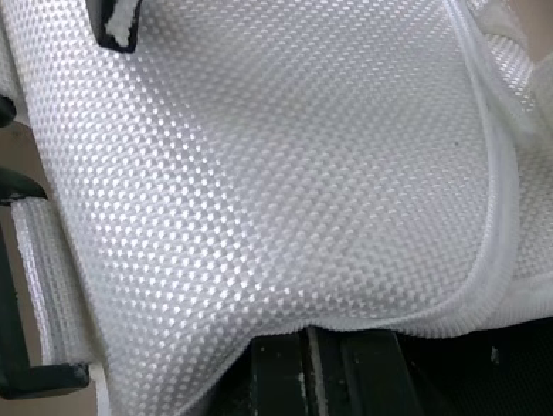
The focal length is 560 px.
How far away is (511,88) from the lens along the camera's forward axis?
111 millimetres

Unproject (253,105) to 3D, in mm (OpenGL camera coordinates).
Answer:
(-3, 15, -82)

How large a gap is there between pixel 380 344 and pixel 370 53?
0.177 ft

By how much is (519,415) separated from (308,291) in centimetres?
5.0

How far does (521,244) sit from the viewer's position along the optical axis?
94 millimetres

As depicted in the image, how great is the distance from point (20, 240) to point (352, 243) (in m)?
0.050

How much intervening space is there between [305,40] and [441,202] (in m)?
0.034

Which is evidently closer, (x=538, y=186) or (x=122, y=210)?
(x=122, y=210)

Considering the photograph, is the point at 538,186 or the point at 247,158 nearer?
the point at 247,158

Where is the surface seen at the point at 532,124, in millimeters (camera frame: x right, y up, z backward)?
(48, 16, -108)

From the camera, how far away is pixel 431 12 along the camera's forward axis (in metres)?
0.113

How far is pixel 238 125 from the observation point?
8.0cm

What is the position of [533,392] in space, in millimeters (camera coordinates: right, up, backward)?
(45, -32, -94)

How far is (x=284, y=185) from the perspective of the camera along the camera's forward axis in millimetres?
75

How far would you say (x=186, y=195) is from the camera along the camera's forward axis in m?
0.075

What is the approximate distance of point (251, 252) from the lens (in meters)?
0.071

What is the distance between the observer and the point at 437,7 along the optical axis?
0.113m

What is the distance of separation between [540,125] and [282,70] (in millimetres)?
55

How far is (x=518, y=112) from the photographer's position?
107 mm

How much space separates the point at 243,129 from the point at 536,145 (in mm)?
61

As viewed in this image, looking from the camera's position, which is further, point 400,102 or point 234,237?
point 400,102
